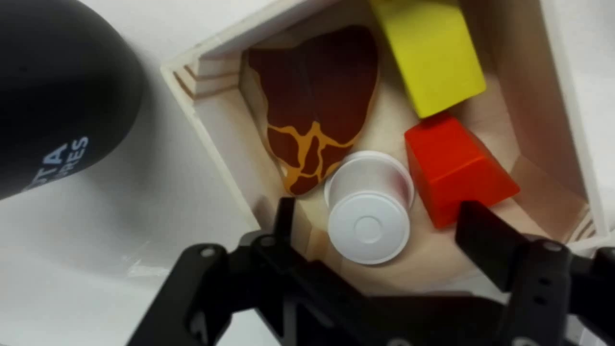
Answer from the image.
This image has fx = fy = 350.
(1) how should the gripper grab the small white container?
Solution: Close gently around its sides.
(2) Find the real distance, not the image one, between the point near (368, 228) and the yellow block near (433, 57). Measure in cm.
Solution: 7.7cm
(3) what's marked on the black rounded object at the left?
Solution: White lettering.
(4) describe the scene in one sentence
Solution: A black gripper is over an open wooden box holding a toy steak, a small white container, a red block and a yellow block, with a black rounded object beside the box on a white surface.
